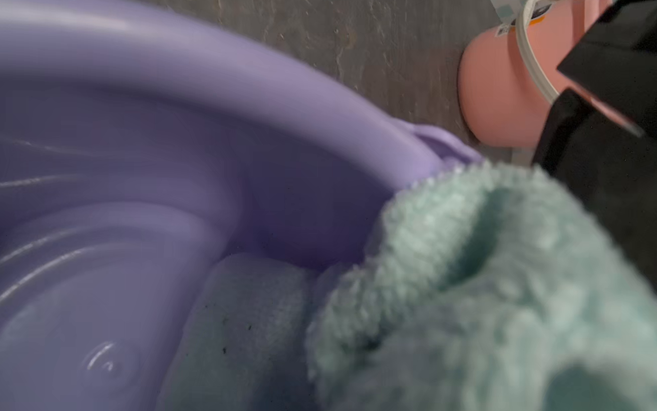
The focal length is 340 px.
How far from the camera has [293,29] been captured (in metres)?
0.284

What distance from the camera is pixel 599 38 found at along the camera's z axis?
0.066 metres

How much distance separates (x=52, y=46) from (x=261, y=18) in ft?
0.798

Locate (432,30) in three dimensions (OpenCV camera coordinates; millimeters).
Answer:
(143, -224, 427)

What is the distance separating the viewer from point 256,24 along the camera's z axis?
0.856ft

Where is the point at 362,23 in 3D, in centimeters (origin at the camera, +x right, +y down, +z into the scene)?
(3.6, -17.8, 33.6)

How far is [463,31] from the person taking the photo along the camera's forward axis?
0.483 m

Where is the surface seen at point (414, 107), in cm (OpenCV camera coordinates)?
(10.8, -11.4, 39.8)

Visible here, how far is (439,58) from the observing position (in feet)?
1.430

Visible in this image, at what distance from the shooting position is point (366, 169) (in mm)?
64

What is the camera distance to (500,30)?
423 millimetres

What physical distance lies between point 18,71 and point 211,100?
0.027 meters

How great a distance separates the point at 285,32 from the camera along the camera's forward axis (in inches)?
10.96

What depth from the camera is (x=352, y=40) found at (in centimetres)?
32.7
